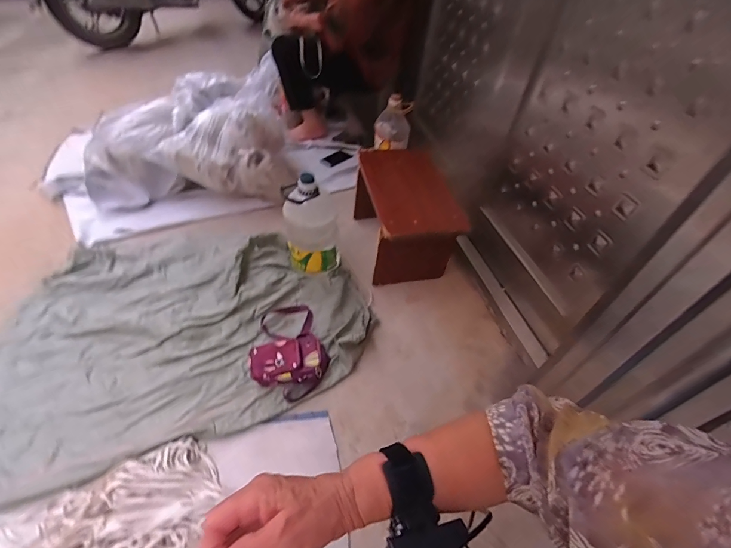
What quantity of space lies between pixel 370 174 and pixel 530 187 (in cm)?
48.3

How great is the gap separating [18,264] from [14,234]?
0.178m

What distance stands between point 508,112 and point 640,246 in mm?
645

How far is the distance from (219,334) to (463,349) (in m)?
0.703

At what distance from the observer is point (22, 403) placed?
858mm

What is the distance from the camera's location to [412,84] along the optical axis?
5.568 ft

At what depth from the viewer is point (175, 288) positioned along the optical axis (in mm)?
1105

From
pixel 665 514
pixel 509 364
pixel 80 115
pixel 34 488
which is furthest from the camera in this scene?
pixel 80 115

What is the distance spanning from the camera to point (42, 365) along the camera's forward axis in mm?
922

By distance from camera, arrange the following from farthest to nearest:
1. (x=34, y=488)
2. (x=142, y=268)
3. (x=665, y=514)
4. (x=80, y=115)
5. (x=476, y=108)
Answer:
1. (x=80, y=115)
2. (x=476, y=108)
3. (x=142, y=268)
4. (x=34, y=488)
5. (x=665, y=514)

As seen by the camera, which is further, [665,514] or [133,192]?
[133,192]

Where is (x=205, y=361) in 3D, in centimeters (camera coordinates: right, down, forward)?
(-42.5, 23.2, 96.1)

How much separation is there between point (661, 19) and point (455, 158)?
2.921 ft

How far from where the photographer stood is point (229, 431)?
2.734 ft

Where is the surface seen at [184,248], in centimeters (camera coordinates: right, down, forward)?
(-63.4, -9.1, 127.1)

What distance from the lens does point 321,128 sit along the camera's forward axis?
6.070 feet

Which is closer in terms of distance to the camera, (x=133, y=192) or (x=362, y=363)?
(x=362, y=363)

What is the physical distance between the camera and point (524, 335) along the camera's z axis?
1057mm

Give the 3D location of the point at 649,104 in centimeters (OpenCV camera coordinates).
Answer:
(56.4, -33.7, 72.0)

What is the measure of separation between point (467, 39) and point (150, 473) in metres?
1.573

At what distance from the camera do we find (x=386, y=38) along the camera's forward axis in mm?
1600

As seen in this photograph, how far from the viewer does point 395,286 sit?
1.213 metres

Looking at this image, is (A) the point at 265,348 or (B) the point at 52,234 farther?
(B) the point at 52,234
